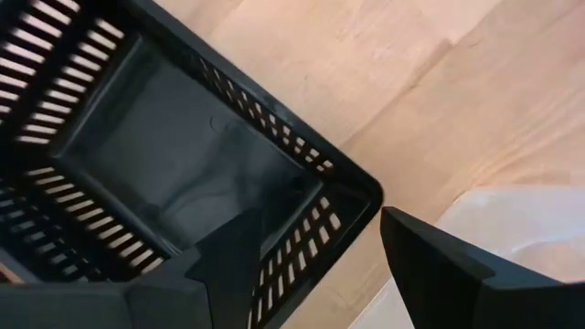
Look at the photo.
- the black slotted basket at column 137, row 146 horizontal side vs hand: left
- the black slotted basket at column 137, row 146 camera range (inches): 6
